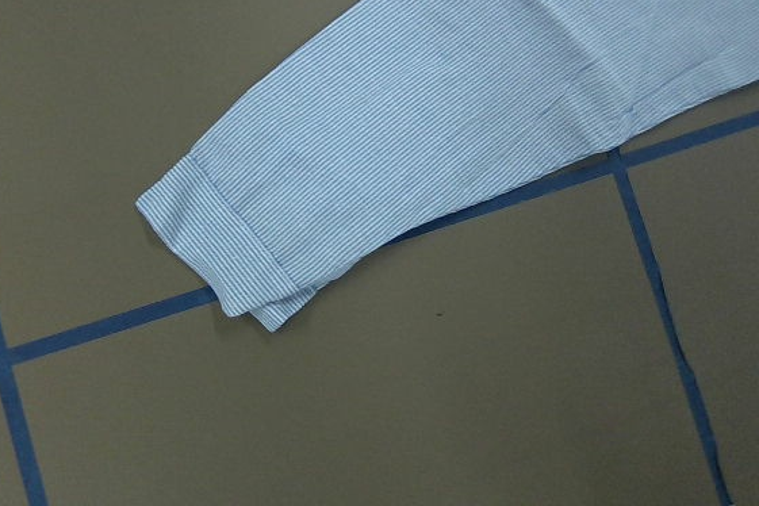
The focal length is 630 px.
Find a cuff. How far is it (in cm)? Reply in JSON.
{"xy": [183, 207], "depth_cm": 37.8}
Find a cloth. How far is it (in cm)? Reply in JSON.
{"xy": [583, 11], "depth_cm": 42.3}
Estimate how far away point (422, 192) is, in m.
0.39
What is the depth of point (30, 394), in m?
0.36
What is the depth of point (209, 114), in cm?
39.1
